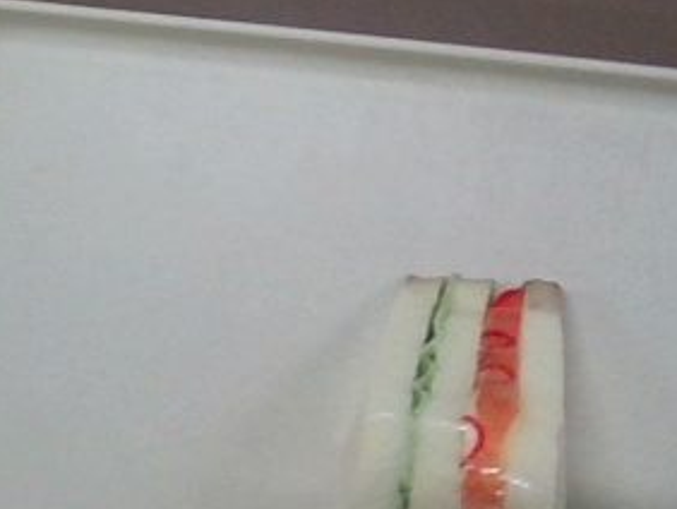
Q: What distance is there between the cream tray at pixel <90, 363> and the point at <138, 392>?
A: Estimated: 0.018 m.
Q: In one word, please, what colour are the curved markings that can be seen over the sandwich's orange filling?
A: Red
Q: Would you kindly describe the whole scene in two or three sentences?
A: A sandwich in clear wrapping, with green and orange-red fillings between pale slices of bread, sits on a plain, pale surface that looks like a tray. The surface has a raised rim along the top, with a darker brownish area beyond it. The lower part of the sandwich is cut off by the bottom of the photo.
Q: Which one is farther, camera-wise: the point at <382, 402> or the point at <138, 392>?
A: The point at <138, 392> is further.
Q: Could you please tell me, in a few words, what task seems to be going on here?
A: Possibly picking up a packaged sandwich
